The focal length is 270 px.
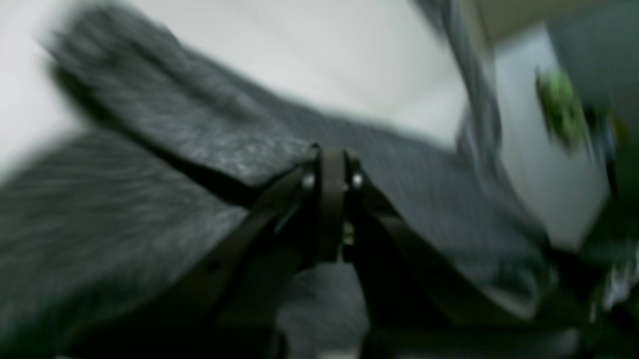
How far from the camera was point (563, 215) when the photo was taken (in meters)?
0.593

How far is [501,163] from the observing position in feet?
1.291

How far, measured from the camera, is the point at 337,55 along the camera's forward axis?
0.802 ft

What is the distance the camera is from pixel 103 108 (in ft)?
0.401

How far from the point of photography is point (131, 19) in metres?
0.132

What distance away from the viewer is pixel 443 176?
30.0 centimetres

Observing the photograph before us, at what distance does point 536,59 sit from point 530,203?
21.60 inches

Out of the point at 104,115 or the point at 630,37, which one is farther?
the point at 630,37

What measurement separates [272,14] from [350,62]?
0.081m

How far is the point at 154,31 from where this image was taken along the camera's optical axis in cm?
13.5

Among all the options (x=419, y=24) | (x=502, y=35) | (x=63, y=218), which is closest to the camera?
(x=63, y=218)

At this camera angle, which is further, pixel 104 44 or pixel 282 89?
pixel 282 89

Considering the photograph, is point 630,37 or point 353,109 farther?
point 630,37

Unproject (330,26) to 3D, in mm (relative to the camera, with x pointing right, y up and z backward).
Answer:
(5, 143, -248)

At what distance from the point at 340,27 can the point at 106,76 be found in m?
0.201

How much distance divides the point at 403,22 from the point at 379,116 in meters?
0.159

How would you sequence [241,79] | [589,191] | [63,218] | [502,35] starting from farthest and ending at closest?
[589,191]
[502,35]
[241,79]
[63,218]

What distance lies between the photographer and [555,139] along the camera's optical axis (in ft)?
2.287

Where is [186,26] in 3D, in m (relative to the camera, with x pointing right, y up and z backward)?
(-0.085, 0.096, -0.165)

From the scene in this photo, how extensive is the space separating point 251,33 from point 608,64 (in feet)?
4.795

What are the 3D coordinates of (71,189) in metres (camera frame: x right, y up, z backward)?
(-0.103, -0.003, -0.109)

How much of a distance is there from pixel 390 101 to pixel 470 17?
14.78 inches

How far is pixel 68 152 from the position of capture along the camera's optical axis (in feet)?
0.373
